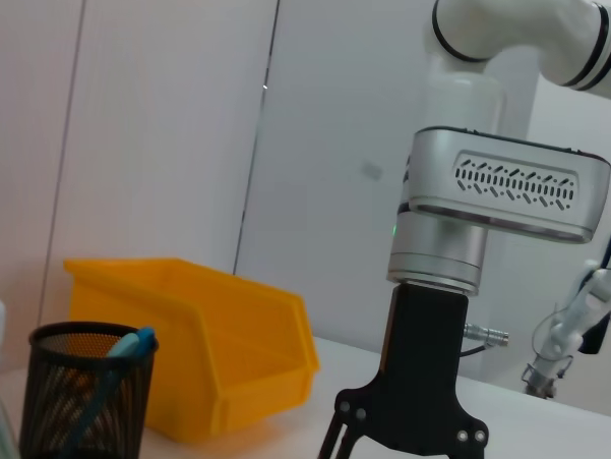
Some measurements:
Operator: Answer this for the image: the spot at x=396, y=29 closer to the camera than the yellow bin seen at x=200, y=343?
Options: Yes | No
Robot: No
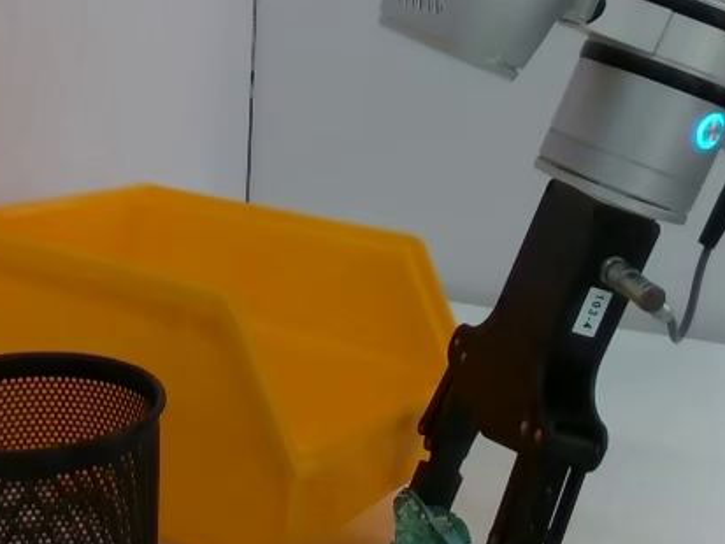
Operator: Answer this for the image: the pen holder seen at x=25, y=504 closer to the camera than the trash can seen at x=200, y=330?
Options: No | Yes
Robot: Yes
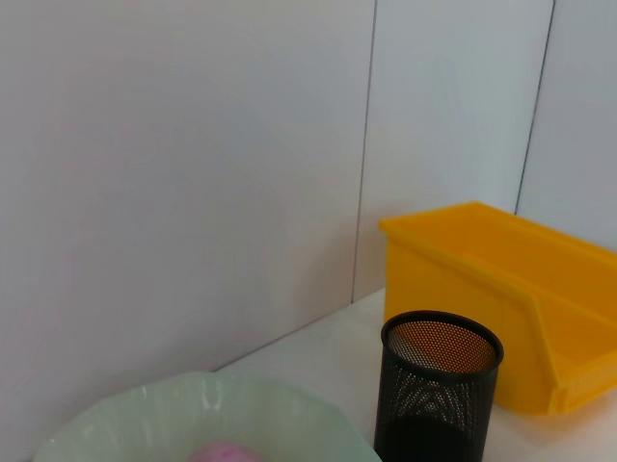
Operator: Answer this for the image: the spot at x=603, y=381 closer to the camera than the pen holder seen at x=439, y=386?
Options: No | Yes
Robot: No
